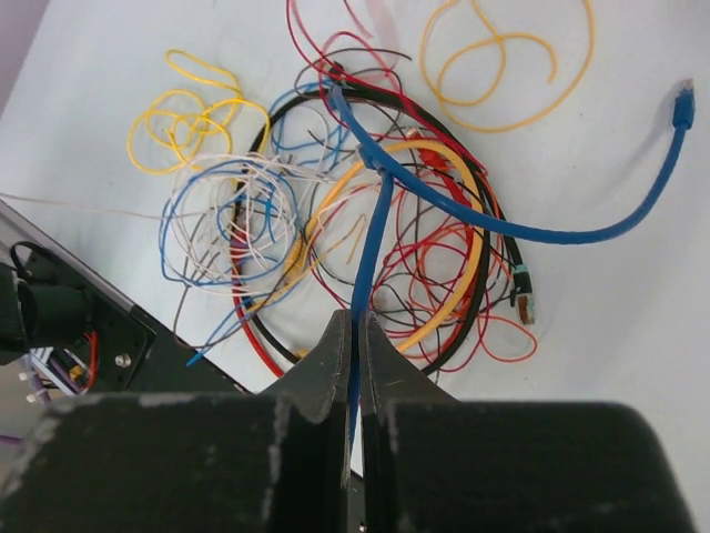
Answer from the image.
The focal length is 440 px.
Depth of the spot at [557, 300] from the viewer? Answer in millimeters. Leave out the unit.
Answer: 307
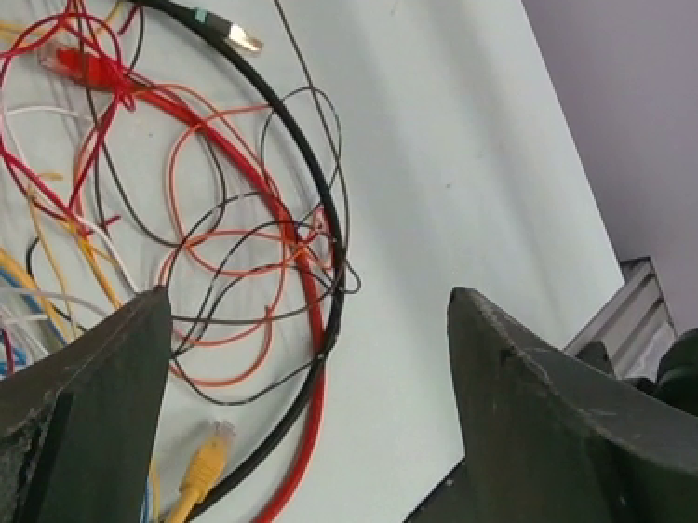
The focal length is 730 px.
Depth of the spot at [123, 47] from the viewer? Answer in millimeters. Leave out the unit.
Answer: 338
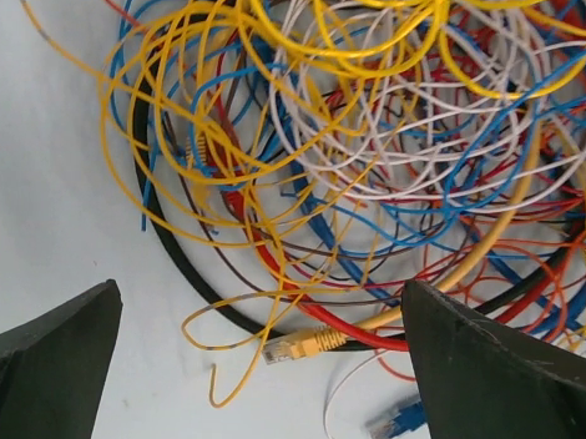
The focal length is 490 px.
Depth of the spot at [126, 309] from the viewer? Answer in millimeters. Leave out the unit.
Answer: 241
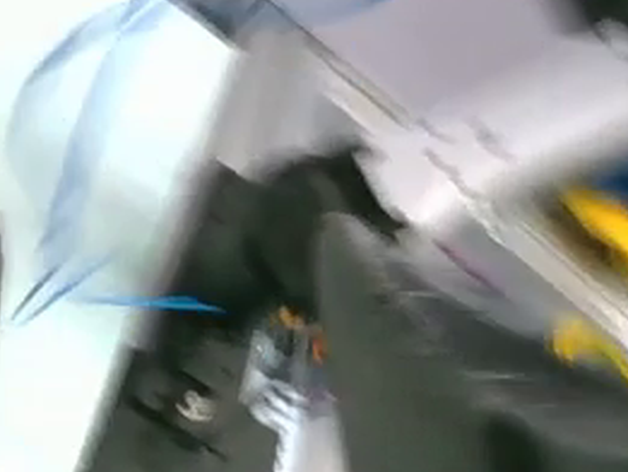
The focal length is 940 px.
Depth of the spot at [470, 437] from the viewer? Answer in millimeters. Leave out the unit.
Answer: 75
